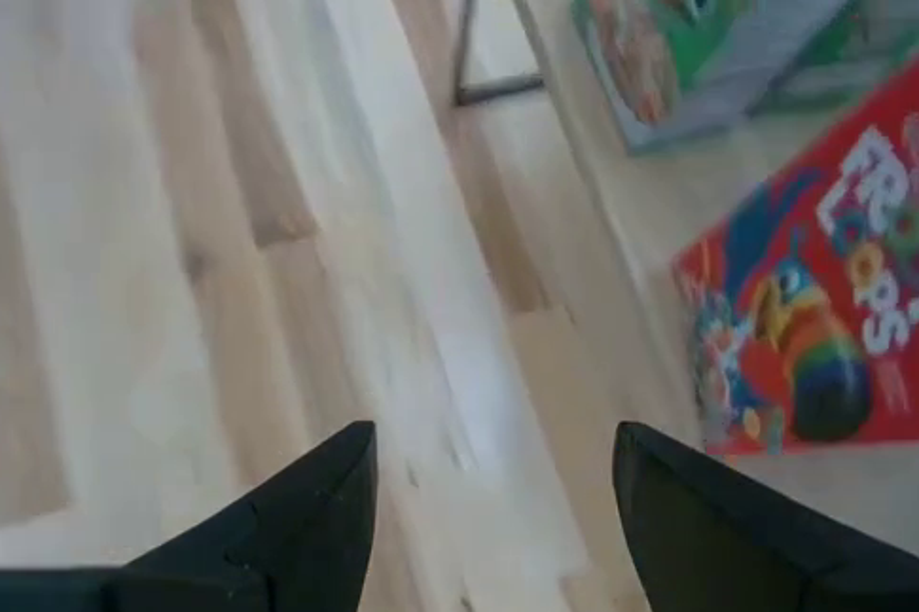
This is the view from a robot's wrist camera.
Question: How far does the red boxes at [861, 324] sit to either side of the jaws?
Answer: 8.5 centimeters right

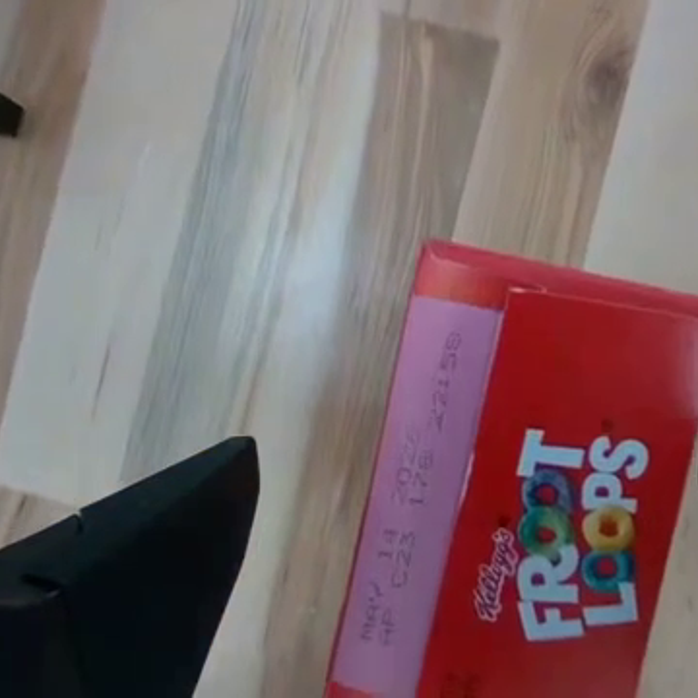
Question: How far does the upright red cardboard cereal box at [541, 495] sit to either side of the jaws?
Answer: 1.1 centimeters right

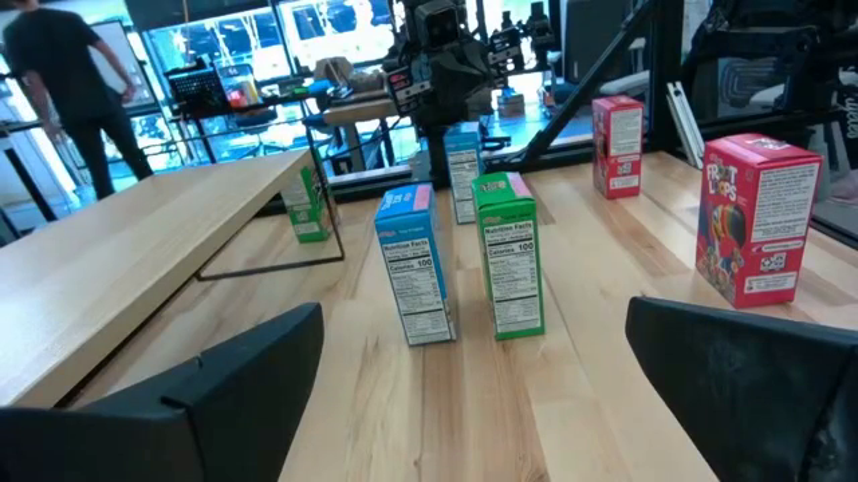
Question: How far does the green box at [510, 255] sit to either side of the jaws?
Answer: 5.0 centimeters right

